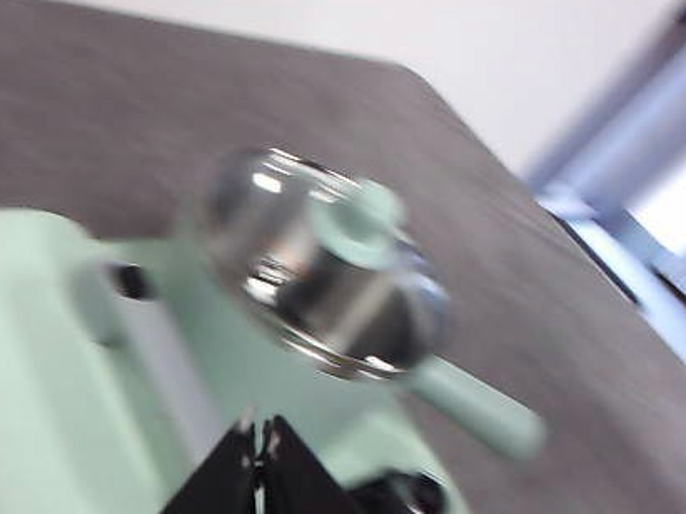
The real-world length of the lid comes to approximately 5.9 inches.
The depth of the lid is 15.2 inches.
